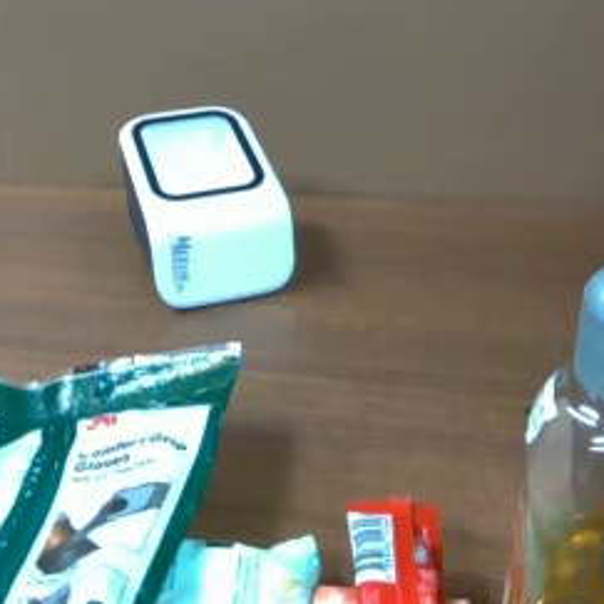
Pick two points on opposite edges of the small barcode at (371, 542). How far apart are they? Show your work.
Real size ≈ 2.3 cm
Endpoints: (369, 516), (374, 581)
Size in pixels = √((374 - 369)² + (581 - 516)²) = 65 px
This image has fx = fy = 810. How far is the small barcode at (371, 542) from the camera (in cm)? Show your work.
Distance from the camera = focal length × real size / size in pixels = 810 × 2.3 / 65 = 28.7 cm
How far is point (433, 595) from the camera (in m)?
0.26
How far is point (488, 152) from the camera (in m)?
0.59
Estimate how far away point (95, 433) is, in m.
0.35
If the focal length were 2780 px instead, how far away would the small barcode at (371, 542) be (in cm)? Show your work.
Distance from the camera = focal length × real size / size in pixels = 2780 × 2.3 / 65 = 98.4 cm
